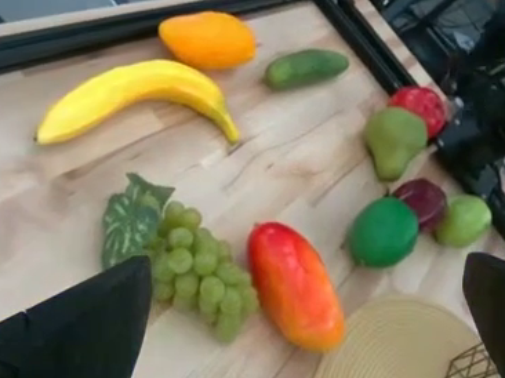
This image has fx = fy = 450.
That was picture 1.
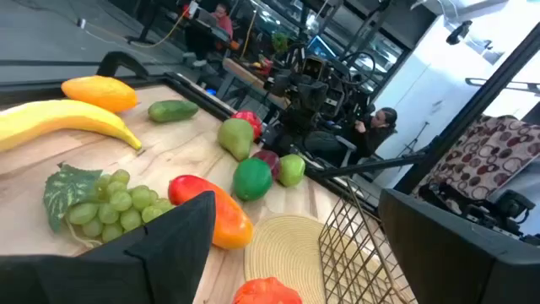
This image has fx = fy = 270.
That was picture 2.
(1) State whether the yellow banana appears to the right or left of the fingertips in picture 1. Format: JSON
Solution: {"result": "left"}
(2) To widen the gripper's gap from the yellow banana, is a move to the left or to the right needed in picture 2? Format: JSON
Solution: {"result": "right"}
